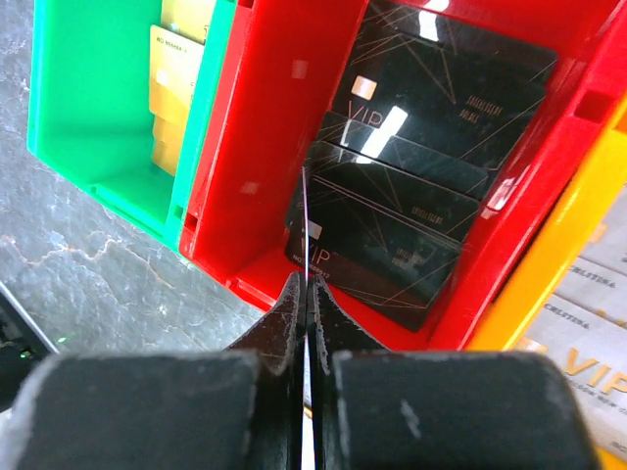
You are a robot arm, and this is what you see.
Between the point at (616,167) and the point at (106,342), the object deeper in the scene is the point at (106,342).
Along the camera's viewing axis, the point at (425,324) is 19 centimeters out.
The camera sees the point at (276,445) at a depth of 6 centimeters.
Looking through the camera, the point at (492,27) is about 16 centimeters away.
